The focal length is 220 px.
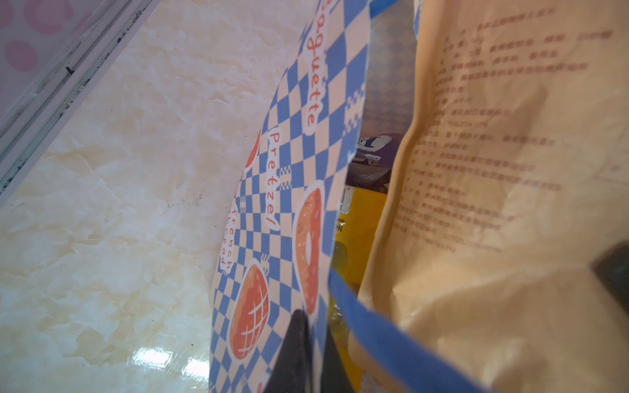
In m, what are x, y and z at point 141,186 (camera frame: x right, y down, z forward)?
(-0.210, -0.011, 0.277)

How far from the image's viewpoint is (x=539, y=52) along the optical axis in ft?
0.238

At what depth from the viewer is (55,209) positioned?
0.247 m

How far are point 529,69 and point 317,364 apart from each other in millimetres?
115

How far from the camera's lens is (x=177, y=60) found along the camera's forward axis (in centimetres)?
32.0

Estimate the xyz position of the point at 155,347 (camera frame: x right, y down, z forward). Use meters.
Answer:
(-0.175, 0.163, 0.253)

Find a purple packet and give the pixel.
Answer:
(374,150)

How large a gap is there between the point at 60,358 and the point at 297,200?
316 mm

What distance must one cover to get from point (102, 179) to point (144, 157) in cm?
5.0

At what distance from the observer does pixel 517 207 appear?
7.8 cm

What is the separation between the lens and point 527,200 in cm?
7.7

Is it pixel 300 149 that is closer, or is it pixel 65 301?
pixel 300 149

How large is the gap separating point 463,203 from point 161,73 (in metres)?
0.385

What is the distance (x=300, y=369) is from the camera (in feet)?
0.218

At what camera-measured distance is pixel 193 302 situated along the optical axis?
272 millimetres

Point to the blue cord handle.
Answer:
(391, 333)

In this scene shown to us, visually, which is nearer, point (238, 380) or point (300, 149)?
point (300, 149)

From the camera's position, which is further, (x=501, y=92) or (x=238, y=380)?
(x=238, y=380)

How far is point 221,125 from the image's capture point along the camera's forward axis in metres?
0.322
